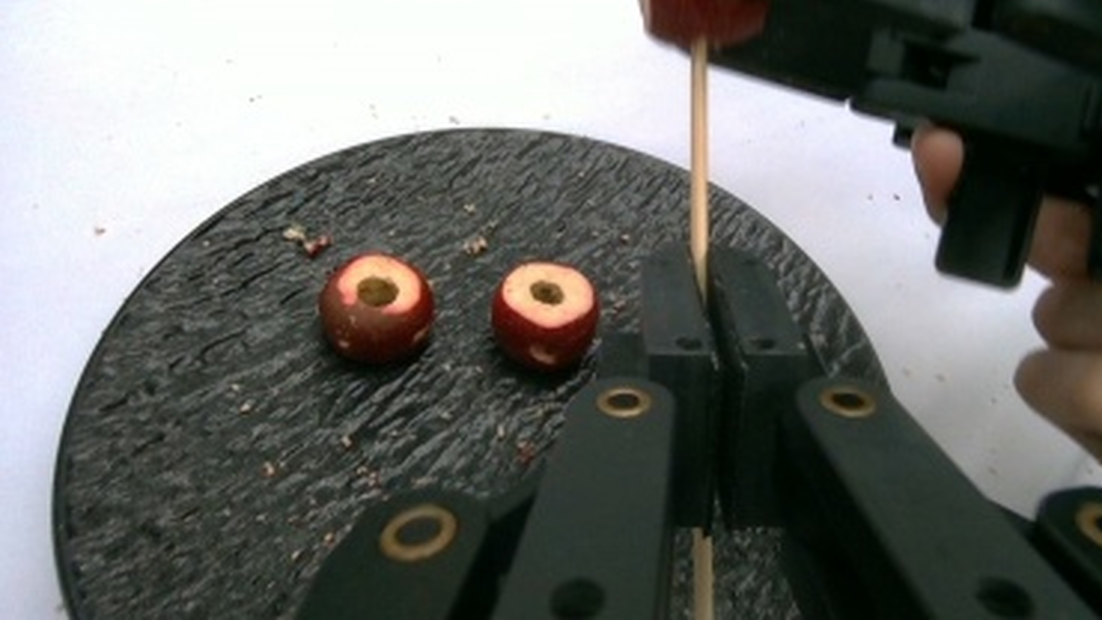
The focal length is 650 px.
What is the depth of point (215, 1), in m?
0.309
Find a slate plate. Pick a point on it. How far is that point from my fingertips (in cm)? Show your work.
Where the fingertips would meet: at (687, 305), depth ≈ 11.4 cm
Slate plate: at (180, 397), depth ≈ 15.2 cm
Forward = object depth - fingertip depth = 15.2 - 11.4 = 3.8 cm
Right of the fingertips ≈ -11.7 cm
Down from the fingertips ≈ 2.5 cm
Straight-line distance = √(forward² + right² + down²) = √(3.8² + (-11.7)² + 2.5²) = 12.6 cm
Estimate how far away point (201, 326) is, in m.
0.166
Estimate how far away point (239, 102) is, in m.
0.260
